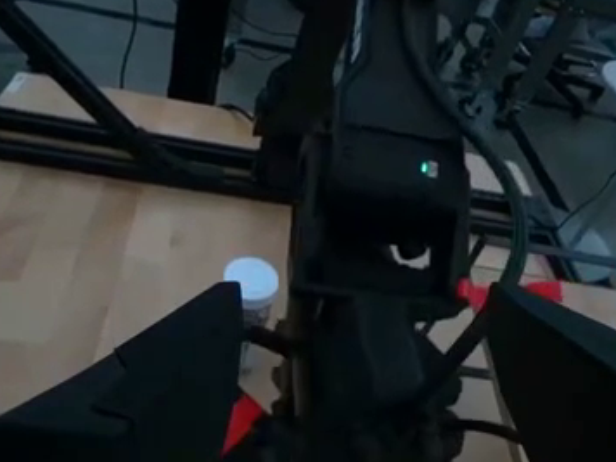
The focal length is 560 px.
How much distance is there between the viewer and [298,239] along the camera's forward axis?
0.250m

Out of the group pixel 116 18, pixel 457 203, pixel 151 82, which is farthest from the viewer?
pixel 116 18

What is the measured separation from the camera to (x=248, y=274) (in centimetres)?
45.2

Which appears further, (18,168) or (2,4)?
(18,168)

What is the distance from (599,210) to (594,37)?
32.78 inches

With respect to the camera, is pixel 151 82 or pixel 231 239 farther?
pixel 151 82

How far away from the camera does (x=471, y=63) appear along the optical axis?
2.812 metres

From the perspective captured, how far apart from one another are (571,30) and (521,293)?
103.05 inches

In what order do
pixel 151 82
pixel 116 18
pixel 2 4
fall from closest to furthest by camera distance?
pixel 2 4
pixel 151 82
pixel 116 18

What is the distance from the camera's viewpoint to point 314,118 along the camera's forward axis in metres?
0.581

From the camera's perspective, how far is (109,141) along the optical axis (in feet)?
2.205

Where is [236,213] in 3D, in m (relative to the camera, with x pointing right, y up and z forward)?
(-0.084, 0.021, 0.657)

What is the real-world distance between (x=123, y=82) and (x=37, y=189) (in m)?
1.677

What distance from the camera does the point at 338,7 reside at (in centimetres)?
45.8

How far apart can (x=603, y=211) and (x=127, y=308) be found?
2248 millimetres

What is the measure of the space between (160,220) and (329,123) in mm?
408

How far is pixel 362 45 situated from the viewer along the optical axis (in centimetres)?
26.4

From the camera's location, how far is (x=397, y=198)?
0.782 feet

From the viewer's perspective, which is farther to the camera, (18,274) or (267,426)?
(18,274)

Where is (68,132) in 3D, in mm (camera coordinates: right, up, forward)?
(-286, 118, 666)

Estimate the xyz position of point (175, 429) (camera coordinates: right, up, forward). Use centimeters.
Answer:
(-1.6, -2.4, 7.0)

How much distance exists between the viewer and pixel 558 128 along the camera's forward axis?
275.2 cm

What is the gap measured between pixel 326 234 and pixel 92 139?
1.670ft
